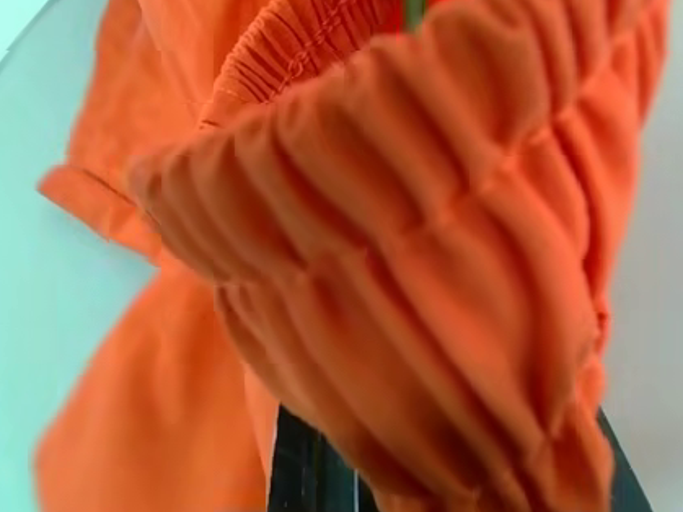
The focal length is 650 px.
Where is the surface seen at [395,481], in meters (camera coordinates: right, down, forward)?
(0.007, 0.030, 0.088)

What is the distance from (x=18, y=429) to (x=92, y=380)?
2.69 inches

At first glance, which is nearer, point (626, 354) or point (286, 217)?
point (286, 217)

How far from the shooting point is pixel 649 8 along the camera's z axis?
0.093m

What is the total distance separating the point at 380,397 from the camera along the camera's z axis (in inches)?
3.44

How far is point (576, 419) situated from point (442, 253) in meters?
0.030

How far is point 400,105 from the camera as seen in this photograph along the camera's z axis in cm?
8.3

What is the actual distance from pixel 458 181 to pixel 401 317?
20 millimetres

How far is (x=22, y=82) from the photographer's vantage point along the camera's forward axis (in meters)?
0.398

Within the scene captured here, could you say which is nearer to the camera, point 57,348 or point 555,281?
point 555,281

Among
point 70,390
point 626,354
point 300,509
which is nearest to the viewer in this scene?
point 300,509

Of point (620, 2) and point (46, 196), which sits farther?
point (46, 196)

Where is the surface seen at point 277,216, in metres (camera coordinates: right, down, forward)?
(-0.008, -0.005, 0.086)

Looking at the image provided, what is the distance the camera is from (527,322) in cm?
8.9

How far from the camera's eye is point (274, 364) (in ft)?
0.302

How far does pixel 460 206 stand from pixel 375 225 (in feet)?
0.040

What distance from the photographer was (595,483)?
3.41 inches

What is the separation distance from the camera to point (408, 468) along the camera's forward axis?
0.087 metres

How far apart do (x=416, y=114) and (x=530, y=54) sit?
0.055ft

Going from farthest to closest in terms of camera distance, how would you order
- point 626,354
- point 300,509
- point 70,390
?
point 70,390, point 626,354, point 300,509

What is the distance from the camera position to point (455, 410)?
0.086 m

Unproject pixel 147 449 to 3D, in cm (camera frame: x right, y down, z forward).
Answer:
(-7.5, 7.5, 25.7)

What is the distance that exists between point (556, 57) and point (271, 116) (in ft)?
0.129
